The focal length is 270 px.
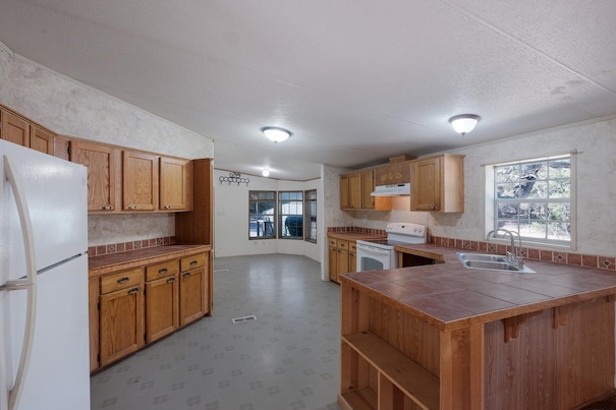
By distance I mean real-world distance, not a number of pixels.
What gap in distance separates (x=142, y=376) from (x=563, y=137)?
4.52 metres

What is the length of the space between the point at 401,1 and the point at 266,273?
5531 mm

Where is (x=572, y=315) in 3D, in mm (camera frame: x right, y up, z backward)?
(1903, -799, -1971)

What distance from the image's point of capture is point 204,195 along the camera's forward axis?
144 inches

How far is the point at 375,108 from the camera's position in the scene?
99.5 inches

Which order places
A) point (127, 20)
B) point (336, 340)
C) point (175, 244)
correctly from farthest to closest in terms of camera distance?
point (175, 244), point (336, 340), point (127, 20)

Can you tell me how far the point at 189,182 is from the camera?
3672mm

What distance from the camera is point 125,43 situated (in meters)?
1.82

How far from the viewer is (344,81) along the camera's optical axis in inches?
80.8

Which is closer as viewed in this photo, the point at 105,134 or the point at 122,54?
the point at 122,54

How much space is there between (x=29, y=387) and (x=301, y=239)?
723cm

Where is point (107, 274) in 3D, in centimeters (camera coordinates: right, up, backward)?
(-181, -62, -242)

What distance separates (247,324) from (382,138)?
2.94m

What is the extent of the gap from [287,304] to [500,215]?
3.11m

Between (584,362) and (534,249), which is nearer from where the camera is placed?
(584,362)

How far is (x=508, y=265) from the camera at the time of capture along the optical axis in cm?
266

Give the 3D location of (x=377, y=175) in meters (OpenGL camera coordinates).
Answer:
(1.19, 0.51, -4.70)

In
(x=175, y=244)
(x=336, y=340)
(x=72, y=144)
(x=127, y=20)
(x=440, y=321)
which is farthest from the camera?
(x=175, y=244)

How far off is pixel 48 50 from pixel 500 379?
3807 mm

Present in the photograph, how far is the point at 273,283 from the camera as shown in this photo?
5.24 metres

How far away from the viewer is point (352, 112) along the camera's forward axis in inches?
105

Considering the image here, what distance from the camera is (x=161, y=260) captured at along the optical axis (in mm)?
2944

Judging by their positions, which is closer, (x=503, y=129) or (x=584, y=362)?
(x=584, y=362)
